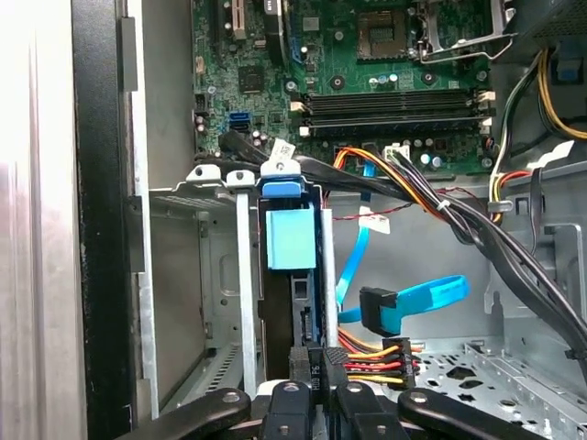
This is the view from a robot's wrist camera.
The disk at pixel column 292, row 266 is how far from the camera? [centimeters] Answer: 15.8
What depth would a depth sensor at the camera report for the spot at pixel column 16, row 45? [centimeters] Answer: 33.1
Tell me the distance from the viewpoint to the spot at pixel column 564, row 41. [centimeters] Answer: 27.3
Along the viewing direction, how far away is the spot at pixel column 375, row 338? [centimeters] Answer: 31.2
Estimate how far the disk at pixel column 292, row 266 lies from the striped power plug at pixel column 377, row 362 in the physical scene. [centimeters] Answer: 6.1
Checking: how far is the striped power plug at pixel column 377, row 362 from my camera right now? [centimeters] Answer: 16.7
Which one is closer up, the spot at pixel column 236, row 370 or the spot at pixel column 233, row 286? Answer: spot at pixel column 236, row 370
